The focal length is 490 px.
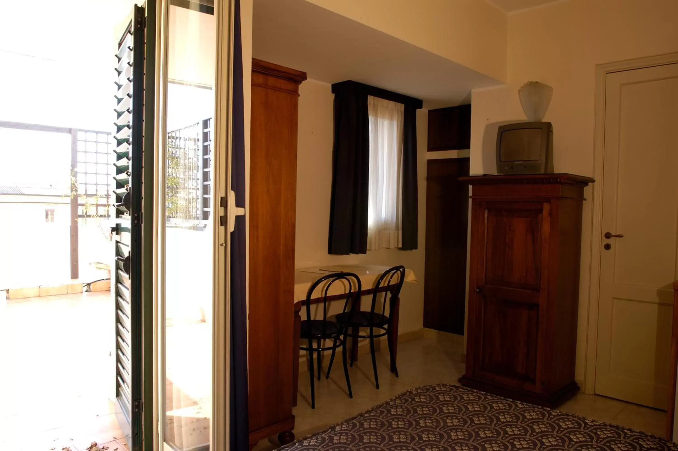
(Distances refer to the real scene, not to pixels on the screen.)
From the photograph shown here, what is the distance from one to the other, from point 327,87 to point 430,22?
3.68 ft

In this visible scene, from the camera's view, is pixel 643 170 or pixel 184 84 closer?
pixel 184 84

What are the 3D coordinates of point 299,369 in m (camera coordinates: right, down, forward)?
(-0.30, 1.10, 3.70)

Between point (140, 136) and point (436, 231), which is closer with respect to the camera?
point (140, 136)

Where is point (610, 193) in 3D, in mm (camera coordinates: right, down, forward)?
(1876, -221, 3354)

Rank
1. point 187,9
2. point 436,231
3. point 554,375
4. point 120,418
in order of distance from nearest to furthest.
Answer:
point 187,9 → point 120,418 → point 554,375 → point 436,231

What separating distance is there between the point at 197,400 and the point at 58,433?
1459mm

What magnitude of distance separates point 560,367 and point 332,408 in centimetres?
154

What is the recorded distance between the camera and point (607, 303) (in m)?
3.37

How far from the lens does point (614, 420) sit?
2.97 metres

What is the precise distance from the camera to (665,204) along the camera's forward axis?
313 cm

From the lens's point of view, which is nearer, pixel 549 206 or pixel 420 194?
pixel 549 206

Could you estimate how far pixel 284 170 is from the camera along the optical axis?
101 inches

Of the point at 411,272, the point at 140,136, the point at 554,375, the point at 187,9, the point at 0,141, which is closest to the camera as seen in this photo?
the point at 187,9

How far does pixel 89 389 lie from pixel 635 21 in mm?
4426

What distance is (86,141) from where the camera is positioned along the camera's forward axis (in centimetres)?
730

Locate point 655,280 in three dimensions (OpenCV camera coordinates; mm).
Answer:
(2058, 358, 3160)

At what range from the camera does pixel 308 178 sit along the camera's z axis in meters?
3.86

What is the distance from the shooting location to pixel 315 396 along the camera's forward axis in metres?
3.29

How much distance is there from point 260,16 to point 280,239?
1.20 m

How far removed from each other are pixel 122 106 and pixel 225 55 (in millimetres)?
1134

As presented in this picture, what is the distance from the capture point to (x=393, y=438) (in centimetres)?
141

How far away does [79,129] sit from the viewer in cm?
716
